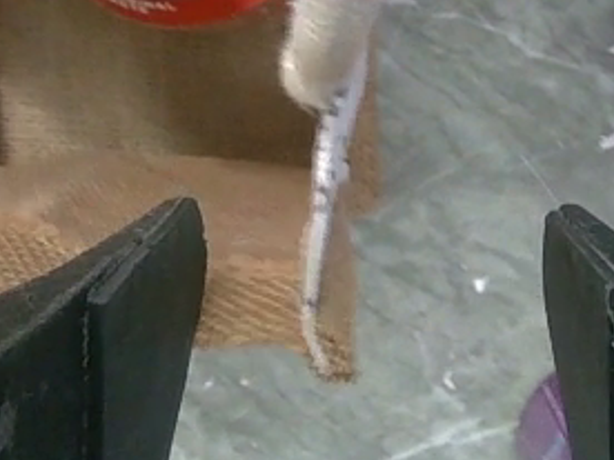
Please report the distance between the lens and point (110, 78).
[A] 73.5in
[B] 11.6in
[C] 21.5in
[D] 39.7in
B
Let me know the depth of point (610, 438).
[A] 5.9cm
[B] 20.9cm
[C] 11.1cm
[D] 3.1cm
C
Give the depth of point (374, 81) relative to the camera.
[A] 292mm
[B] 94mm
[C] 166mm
A
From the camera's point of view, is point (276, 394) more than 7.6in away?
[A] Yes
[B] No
A
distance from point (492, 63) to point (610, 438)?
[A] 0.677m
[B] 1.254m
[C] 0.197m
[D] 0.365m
C
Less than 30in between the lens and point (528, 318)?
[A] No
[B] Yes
B
